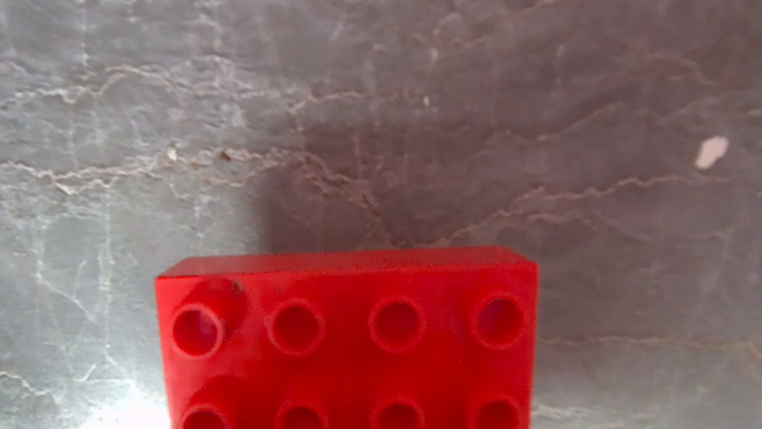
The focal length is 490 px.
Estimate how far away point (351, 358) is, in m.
0.083
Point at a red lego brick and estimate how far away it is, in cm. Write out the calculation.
Pixel: (362, 352)
Opposite edges: (164, 360), (533, 347)
Apparent size = sqrt((533 - 164)**2 + (360 - 347)**2) = 369 px
Real size ~ 6.3 cm
Distance from the camera = focal length * real size / apparent size = 490 * 6.3 / 369 = 8.4 cm
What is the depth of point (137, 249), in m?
0.119
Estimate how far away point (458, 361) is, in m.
0.082
